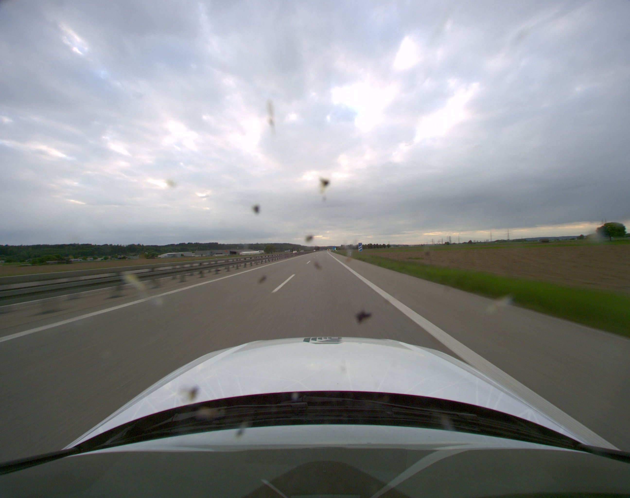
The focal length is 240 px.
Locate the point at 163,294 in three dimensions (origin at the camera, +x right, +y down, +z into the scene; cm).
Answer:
(-568, 168, 859)

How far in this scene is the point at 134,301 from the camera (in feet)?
24.1

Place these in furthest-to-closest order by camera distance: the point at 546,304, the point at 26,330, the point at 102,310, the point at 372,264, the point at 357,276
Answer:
the point at 372,264 > the point at 357,276 > the point at 102,310 > the point at 546,304 > the point at 26,330

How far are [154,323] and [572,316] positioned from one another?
8821mm

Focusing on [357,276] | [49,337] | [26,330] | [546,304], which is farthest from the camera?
[357,276]

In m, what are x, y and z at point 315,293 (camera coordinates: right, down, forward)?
(-0.14, 1.59, 8.31)

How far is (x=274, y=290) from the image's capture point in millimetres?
8947

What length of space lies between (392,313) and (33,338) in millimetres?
7122

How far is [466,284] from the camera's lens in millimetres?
8629

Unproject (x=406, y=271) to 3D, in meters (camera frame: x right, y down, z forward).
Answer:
(5.40, 1.49, 14.72)

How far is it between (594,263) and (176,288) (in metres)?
40.4

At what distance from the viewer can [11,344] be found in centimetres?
402

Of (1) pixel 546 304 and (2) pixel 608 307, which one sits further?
(1) pixel 546 304

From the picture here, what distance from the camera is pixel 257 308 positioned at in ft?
20.6

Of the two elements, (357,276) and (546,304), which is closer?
(546,304)

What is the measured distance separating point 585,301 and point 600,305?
296mm

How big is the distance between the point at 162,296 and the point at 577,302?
1140cm

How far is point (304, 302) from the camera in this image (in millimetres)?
6977

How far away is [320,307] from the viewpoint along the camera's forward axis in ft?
20.4

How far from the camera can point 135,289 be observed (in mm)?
11080

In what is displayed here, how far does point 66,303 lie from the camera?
8.15 m

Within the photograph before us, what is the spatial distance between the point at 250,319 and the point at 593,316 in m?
6.97

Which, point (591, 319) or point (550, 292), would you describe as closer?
point (591, 319)
